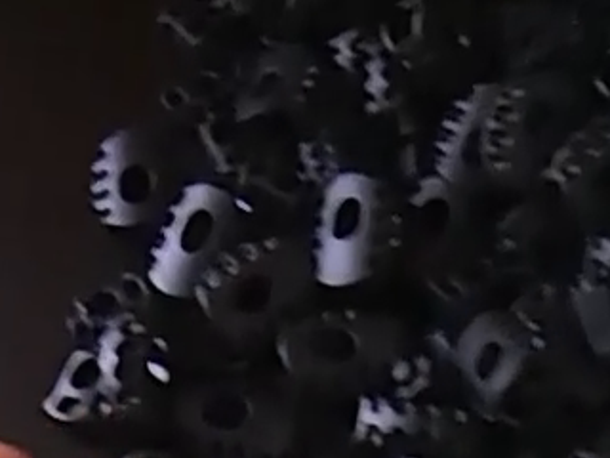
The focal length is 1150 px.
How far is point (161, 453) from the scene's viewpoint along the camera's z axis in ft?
0.650

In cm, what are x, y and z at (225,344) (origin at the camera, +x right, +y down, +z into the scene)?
(-1.4, 2.0, 20.3)

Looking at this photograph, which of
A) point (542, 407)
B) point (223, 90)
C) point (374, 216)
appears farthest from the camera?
point (223, 90)

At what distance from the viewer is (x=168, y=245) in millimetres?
214

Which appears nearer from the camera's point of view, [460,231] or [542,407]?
[542,407]

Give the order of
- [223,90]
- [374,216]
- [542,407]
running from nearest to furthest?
1. [542,407]
2. [374,216]
3. [223,90]

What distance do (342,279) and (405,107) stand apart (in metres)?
0.037

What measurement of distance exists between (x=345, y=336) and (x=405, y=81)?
0.050m

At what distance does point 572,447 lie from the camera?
0.182 m

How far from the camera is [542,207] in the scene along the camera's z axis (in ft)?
0.649

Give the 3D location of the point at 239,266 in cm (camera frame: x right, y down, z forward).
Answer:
(-1.2, 0.7, 20.4)

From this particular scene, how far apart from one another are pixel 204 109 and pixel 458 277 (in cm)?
6.4

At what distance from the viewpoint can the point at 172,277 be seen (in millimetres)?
212

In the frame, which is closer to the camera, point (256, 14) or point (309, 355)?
point (309, 355)

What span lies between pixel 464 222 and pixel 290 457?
0.052m

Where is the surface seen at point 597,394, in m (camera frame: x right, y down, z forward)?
(0.047, 0.026, 0.182)

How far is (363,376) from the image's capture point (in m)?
0.197

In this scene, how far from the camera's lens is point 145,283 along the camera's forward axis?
0.699 feet

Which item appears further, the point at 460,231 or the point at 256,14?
the point at 256,14

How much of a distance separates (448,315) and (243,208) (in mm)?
43

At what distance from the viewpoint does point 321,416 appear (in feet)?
0.645

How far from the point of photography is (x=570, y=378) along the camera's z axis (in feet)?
0.597
